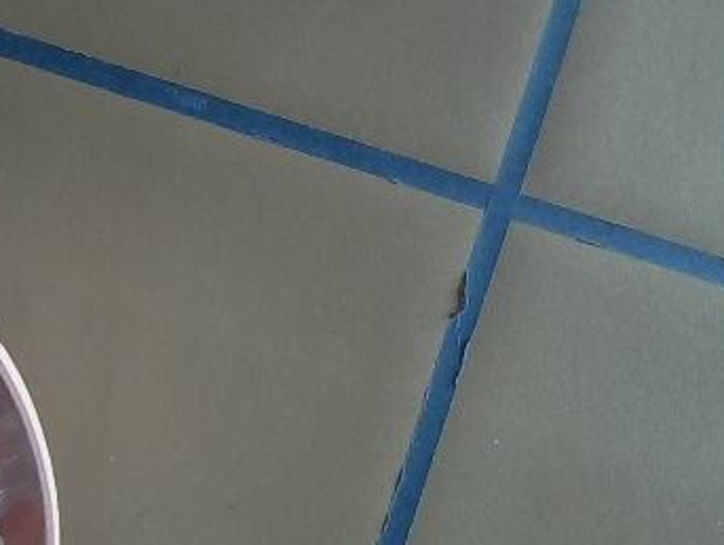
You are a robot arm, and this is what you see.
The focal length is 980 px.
> The spot at pixel <518, 440> is how far from the camera? (Unit: meters) No need to be exact.
Around 0.38m.
> The spot at pixel <463, 334> is how far from the camera? (Unit: meters) No need to be exact.
Around 0.37m.
> The spot at pixel <579, 30> is how far from the camera? (Unit: meters) No need to be exact.
Around 0.38m.
> The spot at pixel <611, 79> is how far from the camera? (Unit: meters) No need to be exact.
Around 0.38m.
